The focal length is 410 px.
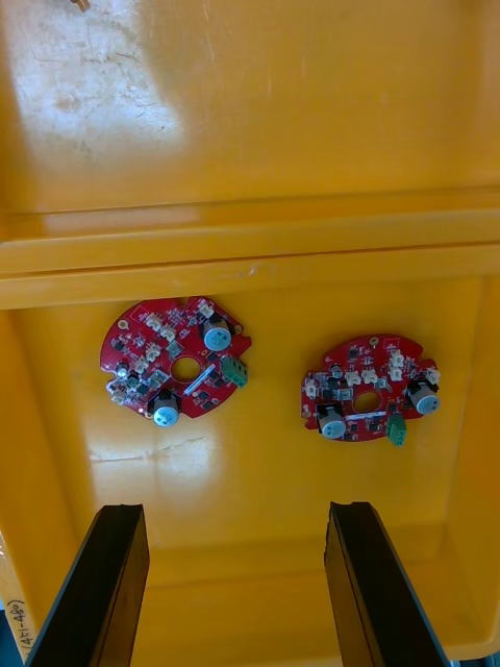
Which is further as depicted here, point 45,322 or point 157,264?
point 45,322

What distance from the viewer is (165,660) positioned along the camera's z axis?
30.1cm

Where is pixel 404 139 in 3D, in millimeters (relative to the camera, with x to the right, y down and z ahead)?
(93, -104, 230)

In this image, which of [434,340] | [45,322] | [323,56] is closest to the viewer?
[323,56]

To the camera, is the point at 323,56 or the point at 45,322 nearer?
the point at 323,56

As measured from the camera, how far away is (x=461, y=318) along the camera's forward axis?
27.0cm

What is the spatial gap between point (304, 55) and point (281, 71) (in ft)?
0.046

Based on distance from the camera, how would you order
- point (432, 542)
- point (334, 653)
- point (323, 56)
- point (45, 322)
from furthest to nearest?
point (432, 542) > point (334, 653) > point (45, 322) > point (323, 56)

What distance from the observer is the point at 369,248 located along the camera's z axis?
0.186m

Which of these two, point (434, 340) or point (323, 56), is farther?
point (434, 340)

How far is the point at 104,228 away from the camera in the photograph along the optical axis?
0.626ft

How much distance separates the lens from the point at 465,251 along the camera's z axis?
188 mm

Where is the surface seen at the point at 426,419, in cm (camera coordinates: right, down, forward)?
(13.6, 7.0, 29.8)

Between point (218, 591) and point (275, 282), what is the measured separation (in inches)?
11.32

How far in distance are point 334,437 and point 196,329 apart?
11.7 cm

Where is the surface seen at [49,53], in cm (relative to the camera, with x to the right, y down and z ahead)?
(-9.7, -13.8, 20.6)

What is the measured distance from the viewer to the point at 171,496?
1.024ft

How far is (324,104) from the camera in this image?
222mm

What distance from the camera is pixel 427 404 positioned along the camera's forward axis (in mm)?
265

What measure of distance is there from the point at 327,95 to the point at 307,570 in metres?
0.359

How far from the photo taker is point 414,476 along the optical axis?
12.52 inches

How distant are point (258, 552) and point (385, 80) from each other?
0.350 metres

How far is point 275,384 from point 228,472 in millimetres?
82
